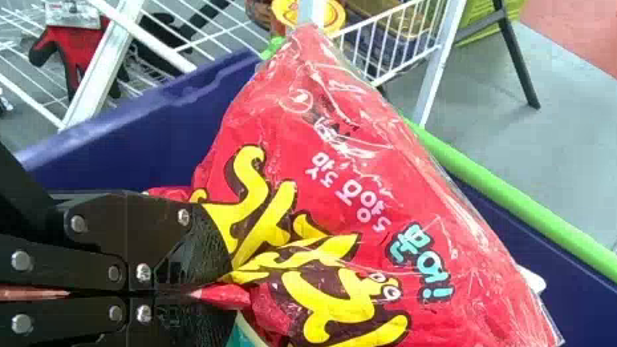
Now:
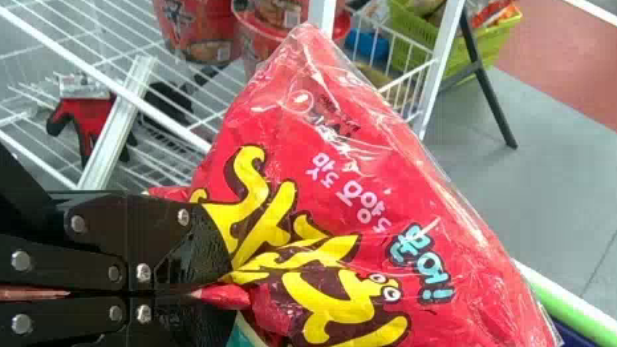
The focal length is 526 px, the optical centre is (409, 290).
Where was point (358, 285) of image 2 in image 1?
moved
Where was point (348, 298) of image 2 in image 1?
moved
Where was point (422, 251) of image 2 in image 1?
moved
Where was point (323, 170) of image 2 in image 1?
moved
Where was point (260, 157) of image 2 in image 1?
moved
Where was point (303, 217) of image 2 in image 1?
moved
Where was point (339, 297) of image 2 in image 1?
moved
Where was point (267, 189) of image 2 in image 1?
moved
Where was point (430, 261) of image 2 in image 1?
moved
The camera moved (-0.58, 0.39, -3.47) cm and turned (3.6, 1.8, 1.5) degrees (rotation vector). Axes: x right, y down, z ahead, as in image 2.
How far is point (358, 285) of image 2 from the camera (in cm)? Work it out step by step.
Match in image 1: it moved, so can't triangulate
Depth by eye ≈ 16.0 cm
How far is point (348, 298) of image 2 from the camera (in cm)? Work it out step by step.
Match in image 1: it moved, so can't triangulate
Depth by eye ≈ 15.8 cm
